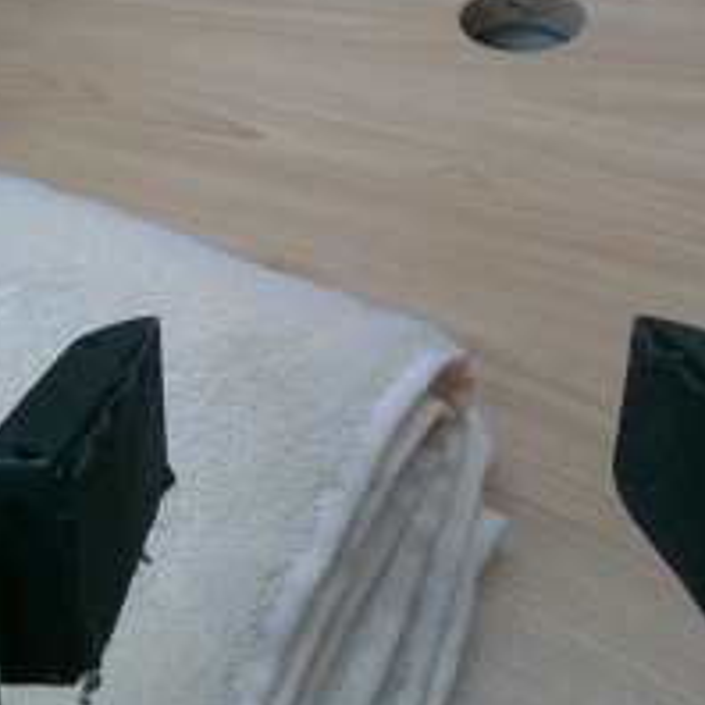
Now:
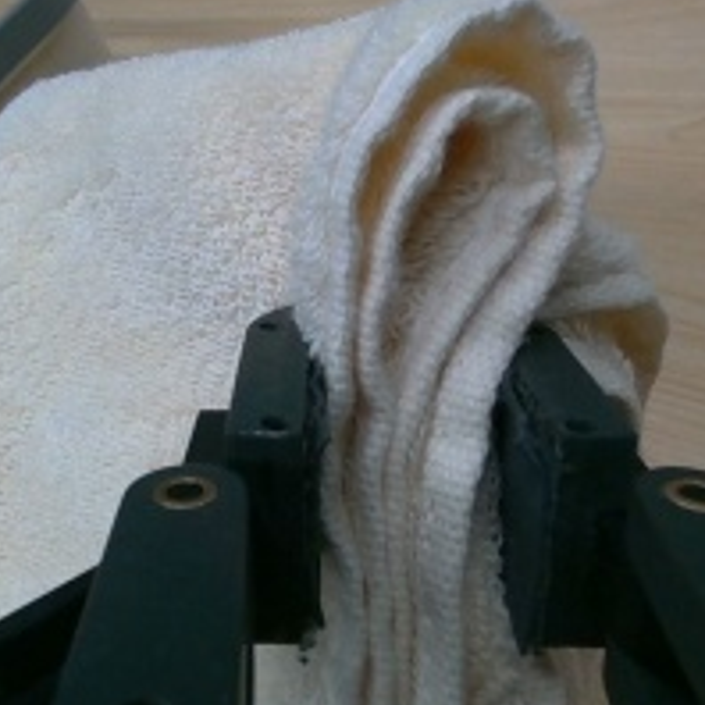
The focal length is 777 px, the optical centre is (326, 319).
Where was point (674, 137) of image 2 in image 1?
[432, 176]
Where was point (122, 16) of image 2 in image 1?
out of view
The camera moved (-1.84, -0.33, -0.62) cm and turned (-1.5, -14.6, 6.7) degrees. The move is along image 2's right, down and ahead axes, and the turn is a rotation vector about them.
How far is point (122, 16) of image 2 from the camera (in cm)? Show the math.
In image 1: out of view, so can't triangulate
Depth by eye ~ 45.6 cm
